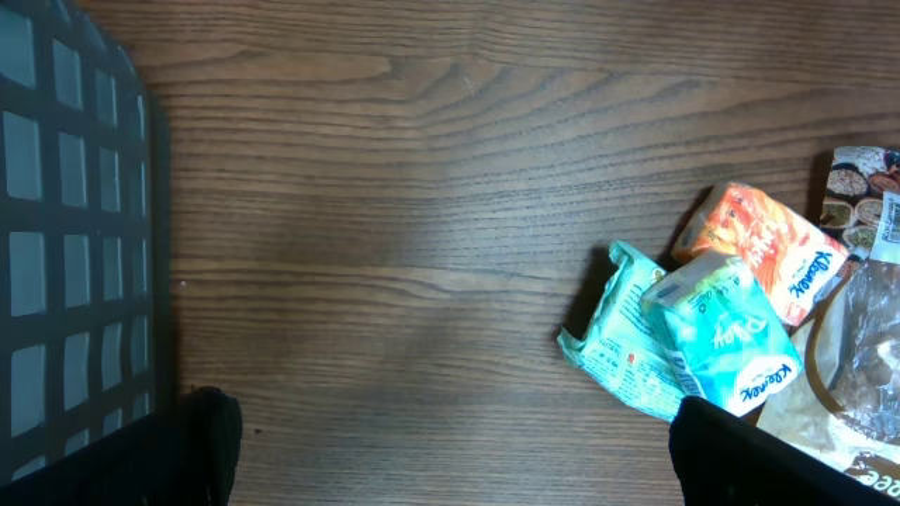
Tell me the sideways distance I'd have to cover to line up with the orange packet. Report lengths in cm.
Right by 16 centimetres
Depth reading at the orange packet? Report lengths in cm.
25 centimetres
